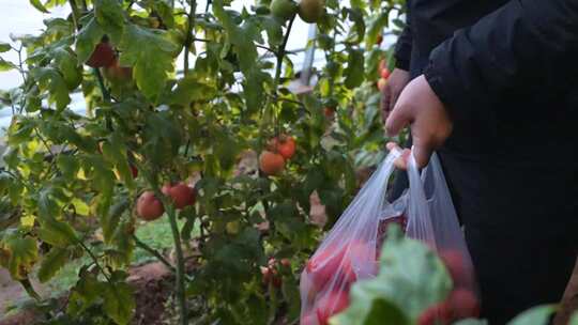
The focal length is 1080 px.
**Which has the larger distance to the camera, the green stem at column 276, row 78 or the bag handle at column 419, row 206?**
green stem

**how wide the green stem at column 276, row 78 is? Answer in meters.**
0.01

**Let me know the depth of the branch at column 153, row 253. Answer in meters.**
1.93

